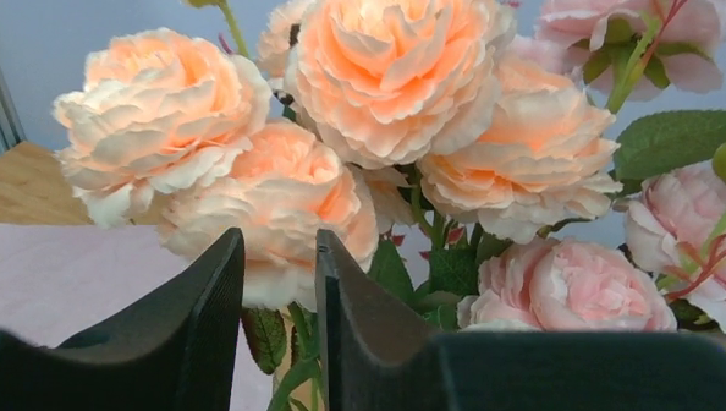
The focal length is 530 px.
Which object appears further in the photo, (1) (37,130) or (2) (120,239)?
(1) (37,130)

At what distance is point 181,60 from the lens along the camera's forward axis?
15.2 cm

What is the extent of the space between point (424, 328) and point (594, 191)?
13.8cm

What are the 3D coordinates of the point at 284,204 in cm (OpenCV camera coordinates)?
(-2.3, 0.0, 15.2)

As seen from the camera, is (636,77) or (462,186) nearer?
(462,186)

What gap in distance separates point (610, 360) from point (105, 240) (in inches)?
30.92

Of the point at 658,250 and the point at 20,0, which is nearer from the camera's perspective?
the point at 658,250

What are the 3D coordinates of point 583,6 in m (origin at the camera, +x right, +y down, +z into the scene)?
(0.089, -0.081, 0.219)

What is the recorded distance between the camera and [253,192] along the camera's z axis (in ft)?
0.489

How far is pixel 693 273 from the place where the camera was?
202mm

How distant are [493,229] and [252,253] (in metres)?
0.090

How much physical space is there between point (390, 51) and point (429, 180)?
0.057m

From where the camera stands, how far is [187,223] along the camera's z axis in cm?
14.9

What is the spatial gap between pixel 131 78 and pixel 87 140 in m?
0.023

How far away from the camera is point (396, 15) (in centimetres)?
14.5

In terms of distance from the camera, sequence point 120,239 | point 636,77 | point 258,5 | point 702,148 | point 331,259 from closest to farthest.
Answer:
point 331,259 → point 702,148 → point 636,77 → point 258,5 → point 120,239

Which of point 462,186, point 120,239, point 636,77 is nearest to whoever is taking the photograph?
point 462,186

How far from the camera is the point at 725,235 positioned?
0.195m

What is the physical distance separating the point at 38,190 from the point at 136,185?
773mm

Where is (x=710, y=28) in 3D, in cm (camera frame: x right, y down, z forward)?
(13.4, -6.9, 21.5)

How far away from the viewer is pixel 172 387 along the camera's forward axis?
0.066 m

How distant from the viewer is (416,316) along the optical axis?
3.51 inches

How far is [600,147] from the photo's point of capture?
19.0cm
